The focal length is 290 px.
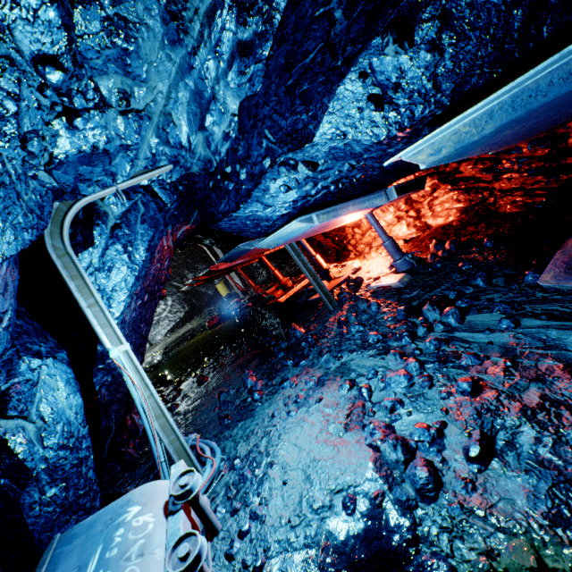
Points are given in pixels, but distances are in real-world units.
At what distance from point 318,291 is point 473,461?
4.22 metres

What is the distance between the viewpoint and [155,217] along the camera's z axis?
4.01 m

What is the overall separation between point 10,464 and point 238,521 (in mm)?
2046

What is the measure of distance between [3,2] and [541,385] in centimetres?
458

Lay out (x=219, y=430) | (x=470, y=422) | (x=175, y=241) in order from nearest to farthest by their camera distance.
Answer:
(x=470, y=422)
(x=219, y=430)
(x=175, y=241)

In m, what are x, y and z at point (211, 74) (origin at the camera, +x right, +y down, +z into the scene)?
(-0.73, -2.07, 2.80)

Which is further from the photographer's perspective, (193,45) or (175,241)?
(175,241)

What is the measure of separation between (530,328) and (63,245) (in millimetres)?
5092

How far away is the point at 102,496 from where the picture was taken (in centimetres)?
438

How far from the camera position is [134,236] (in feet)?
12.4

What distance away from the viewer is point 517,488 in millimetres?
1899

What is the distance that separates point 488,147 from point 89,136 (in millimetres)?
3839

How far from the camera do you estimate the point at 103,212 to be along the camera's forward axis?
354 cm

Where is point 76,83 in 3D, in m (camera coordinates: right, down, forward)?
(-1.71, -1.65, 2.33)

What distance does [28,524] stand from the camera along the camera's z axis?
8.12 feet

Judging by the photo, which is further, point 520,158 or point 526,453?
point 520,158

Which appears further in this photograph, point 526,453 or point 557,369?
point 557,369

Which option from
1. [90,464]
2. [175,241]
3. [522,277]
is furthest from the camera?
[175,241]

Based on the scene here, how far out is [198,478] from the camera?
8.68 ft

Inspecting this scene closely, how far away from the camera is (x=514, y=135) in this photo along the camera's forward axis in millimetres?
2576

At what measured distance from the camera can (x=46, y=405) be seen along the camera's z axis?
9.09ft

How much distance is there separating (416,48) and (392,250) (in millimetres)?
4236

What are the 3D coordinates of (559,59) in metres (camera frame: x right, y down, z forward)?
(1.42, -1.18, 1.49)
